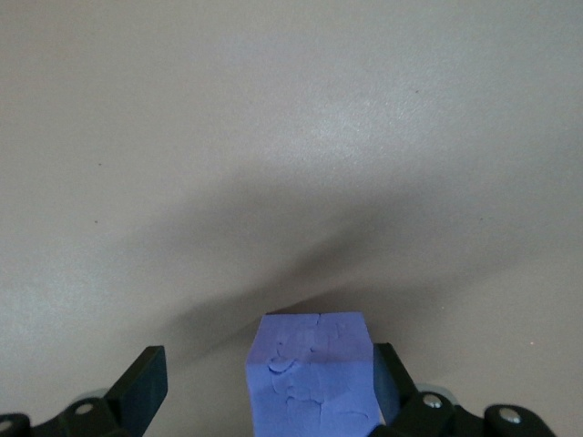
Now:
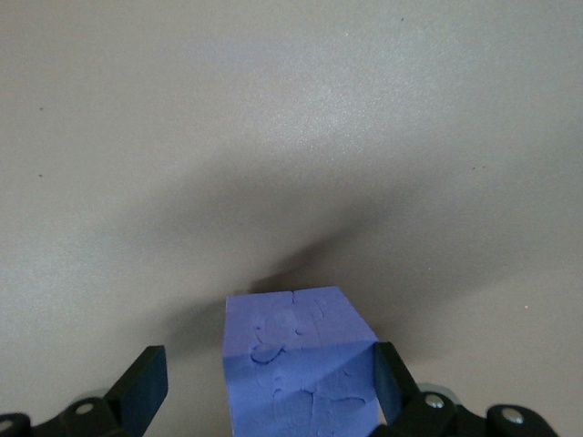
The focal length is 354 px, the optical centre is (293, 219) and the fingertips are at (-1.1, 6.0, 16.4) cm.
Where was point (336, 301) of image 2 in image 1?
[354, 326]
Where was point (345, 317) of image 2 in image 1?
[357, 340]
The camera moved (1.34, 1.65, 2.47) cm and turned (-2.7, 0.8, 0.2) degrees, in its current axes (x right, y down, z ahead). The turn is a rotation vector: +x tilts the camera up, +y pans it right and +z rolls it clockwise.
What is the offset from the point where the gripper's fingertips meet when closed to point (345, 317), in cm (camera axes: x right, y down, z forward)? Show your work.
Match in image 1: (357, 340)
Lens distortion: small
Corrected for the turn = (357, 340) rotated by (2.7, -0.8, -0.2) degrees = (351, 321)
Parallax in x = 351 - 345 = 6 px, too small to triangulate
Estimated depth ≈ 16.0 cm
Right of the camera = (x - centre x) · depth / focal length = (345 - 293) · 16.0 / 354 = 2.4 cm
Down from the camera = (y - centre y) · depth / focal length = (317 - 219) · 16.0 / 354 = 4.4 cm
From the fingertips = (right, down, depth) - fingertips = (2.4, 4.4, 16.0) - (-1.1, 6.0, 16.4) = (3.5, -1.6, -0.4) cm
Is that point where the fingertips would close? maybe
